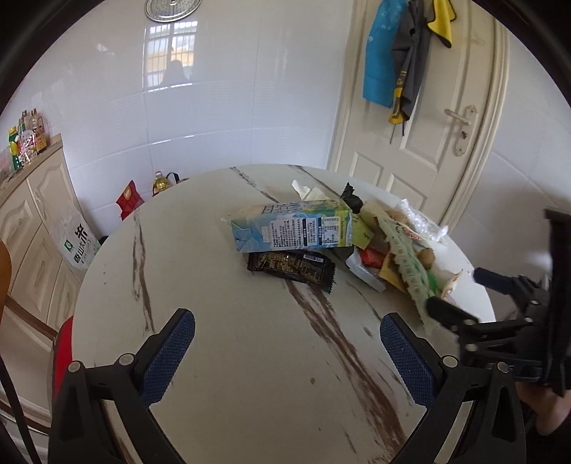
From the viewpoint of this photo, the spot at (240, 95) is 41 inches away.
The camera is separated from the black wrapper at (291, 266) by 11 inches.
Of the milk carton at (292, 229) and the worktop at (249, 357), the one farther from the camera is the milk carton.
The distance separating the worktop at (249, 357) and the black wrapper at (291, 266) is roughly 5 inches.
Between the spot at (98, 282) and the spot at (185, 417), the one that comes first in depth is the spot at (185, 417).
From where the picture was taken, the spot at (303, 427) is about 6 inches away.
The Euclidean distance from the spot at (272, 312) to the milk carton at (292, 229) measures 4 inches.
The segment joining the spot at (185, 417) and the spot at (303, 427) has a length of 4 inches.
